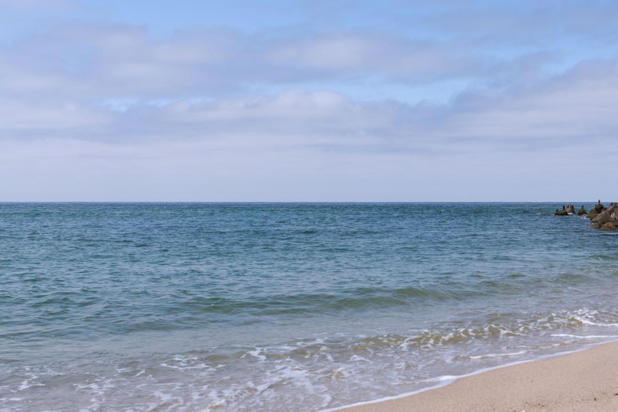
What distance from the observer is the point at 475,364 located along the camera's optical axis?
8.66 metres

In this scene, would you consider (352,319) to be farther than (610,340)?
Yes

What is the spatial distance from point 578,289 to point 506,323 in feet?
18.7

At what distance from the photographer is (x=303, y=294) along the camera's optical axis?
15.3 m

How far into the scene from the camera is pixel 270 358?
31.3 feet

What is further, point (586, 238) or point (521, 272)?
point (586, 238)

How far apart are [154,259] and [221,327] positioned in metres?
13.6

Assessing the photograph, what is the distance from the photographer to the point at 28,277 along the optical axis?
63.6ft

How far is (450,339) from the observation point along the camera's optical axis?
1042cm

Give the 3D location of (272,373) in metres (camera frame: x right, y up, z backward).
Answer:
(-0.51, -2.36, -8.71)

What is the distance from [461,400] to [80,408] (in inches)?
173

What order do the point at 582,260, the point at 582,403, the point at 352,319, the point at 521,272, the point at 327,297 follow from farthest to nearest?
the point at 582,260 → the point at 521,272 → the point at 327,297 → the point at 352,319 → the point at 582,403

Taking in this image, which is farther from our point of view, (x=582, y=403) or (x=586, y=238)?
(x=586, y=238)

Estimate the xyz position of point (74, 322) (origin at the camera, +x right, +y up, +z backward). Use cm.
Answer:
(-454, -230, -1255)

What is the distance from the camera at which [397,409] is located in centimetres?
656

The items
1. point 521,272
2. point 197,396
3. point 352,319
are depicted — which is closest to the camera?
point 197,396

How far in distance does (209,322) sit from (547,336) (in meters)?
6.46

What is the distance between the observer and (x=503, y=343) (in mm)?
9942

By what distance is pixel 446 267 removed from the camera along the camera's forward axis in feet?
69.1

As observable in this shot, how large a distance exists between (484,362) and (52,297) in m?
11.0

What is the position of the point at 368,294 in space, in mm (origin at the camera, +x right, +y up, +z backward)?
(1506, -2224, -15371)

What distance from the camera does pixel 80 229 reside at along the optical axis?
47941mm

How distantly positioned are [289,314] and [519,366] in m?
6.00
